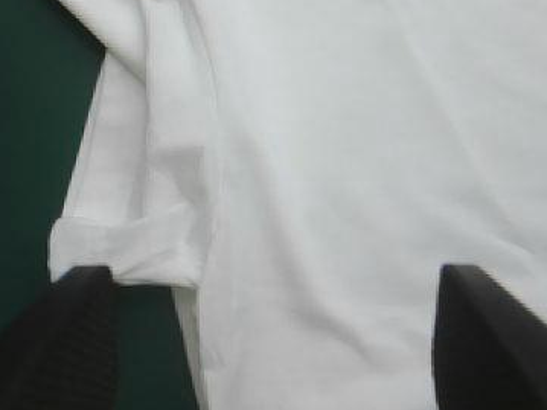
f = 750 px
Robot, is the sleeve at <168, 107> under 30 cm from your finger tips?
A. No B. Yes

B

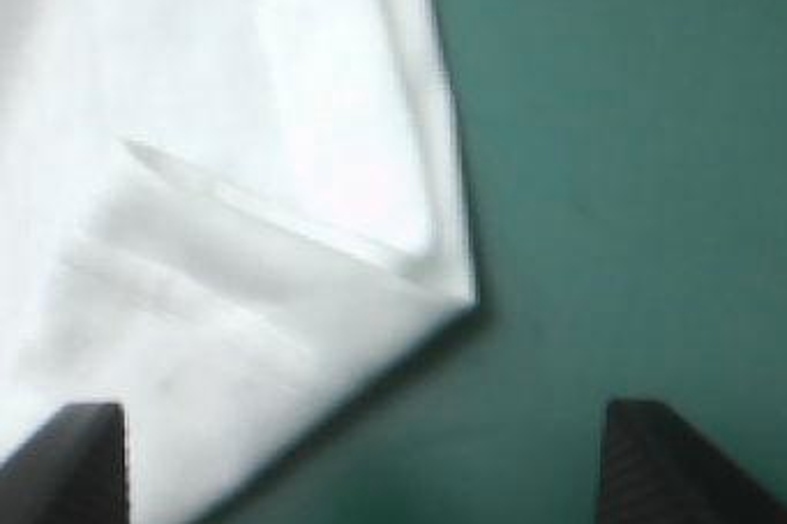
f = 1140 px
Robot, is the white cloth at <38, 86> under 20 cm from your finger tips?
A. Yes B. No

A

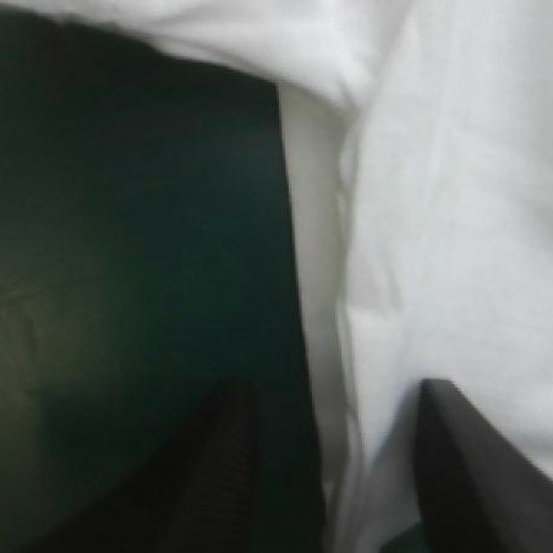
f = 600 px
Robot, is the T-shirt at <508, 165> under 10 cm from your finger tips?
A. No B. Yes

B

